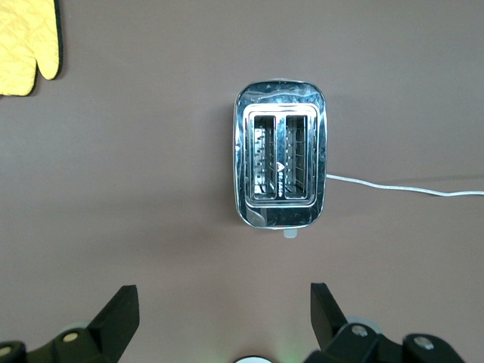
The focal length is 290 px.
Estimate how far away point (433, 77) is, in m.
0.65
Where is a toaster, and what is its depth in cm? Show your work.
Location: (280, 113)
Opposite edges: (279, 79), (279, 228)
Apparent size = 228 - 79 = 149 px
Physical size ~ 24.7 cm
Depth = focal length * physical size / apparent size = 290 * 24.7 / 149 = 48.1 cm
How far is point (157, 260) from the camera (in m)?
0.69
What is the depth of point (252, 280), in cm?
70.4
